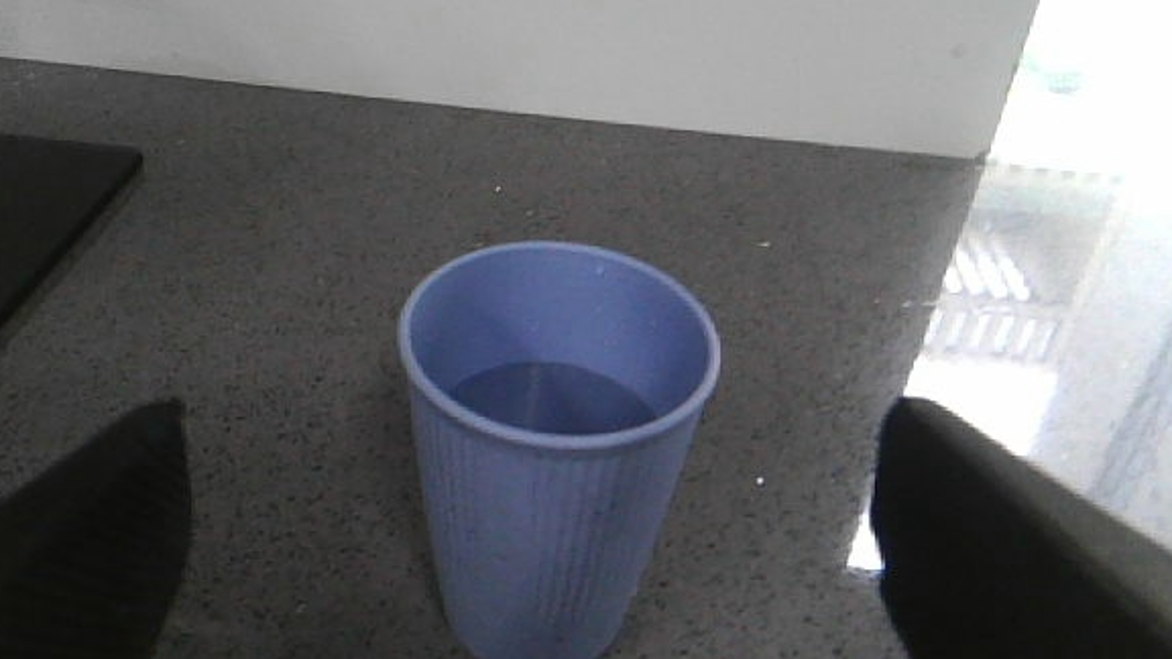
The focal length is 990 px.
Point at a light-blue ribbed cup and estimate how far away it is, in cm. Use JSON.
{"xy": [546, 517], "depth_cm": 24.0}
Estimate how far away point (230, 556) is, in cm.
32.0
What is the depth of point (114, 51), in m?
0.60
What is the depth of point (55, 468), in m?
0.09
